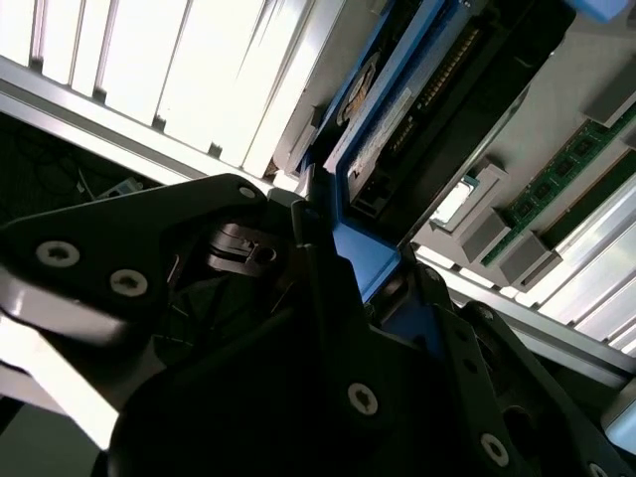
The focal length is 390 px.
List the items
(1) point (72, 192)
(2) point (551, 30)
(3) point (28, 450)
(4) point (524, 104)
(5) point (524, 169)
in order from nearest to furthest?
(2) point (551, 30) < (4) point (524, 104) < (5) point (524, 169) < (1) point (72, 192) < (3) point (28, 450)

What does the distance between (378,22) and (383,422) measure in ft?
0.684

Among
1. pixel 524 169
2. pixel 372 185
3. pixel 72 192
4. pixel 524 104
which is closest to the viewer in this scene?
pixel 372 185

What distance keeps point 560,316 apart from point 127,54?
0.374 meters

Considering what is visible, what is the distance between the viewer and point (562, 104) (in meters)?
0.231

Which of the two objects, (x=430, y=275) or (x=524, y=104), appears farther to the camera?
(x=524, y=104)

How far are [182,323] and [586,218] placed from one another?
139.9 centimetres

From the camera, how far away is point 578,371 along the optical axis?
0.353 m

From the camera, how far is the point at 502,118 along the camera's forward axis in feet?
0.359

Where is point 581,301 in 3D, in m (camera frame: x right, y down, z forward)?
(0.215, 0.053, 0.315)

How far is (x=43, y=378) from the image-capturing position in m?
0.066

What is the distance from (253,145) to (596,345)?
0.334 meters

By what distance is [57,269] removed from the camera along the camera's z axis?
0.063 m

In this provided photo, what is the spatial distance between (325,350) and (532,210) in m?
0.222

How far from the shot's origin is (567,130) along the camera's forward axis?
0.783 feet

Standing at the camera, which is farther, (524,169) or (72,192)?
(72,192)

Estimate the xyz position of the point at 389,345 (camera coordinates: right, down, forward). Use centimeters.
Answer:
(1.7, 2.5, 9.0)

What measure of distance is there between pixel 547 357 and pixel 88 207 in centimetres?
38.5

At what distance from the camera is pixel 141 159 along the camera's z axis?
27.1 cm

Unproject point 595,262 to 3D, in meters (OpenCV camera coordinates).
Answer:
(0.212, 0.020, 0.296)

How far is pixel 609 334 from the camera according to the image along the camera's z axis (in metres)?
0.332

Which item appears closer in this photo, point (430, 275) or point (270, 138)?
point (430, 275)

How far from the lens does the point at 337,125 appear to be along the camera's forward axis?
0.656 feet
